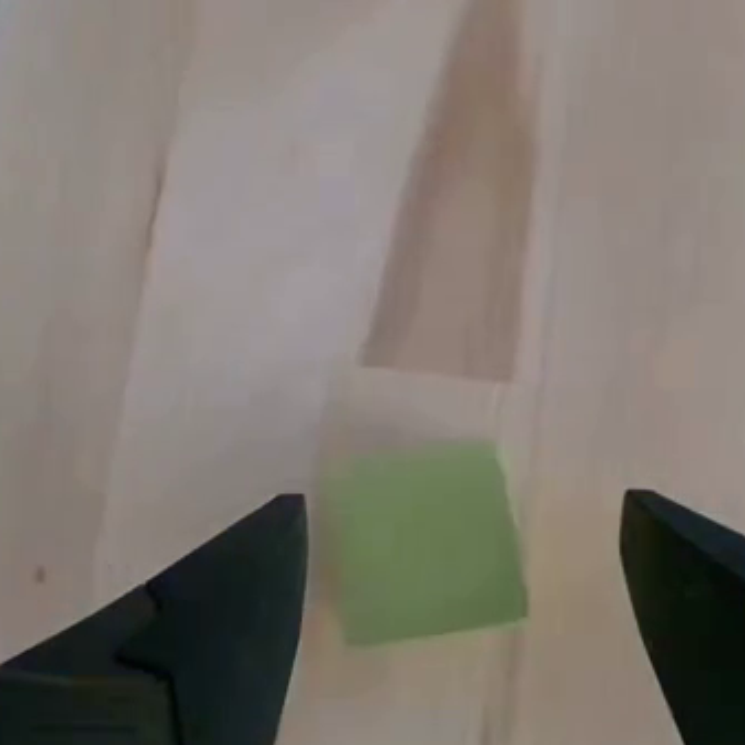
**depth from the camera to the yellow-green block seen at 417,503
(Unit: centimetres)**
13.8 centimeters

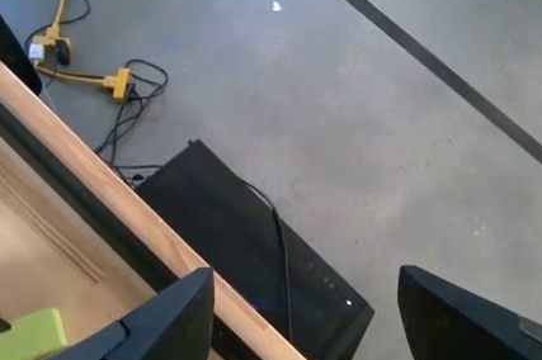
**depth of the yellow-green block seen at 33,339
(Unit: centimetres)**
29.6 centimeters

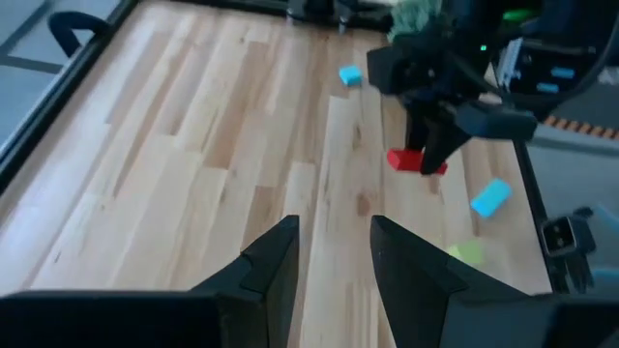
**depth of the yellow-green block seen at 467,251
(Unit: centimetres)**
38.3 centimeters

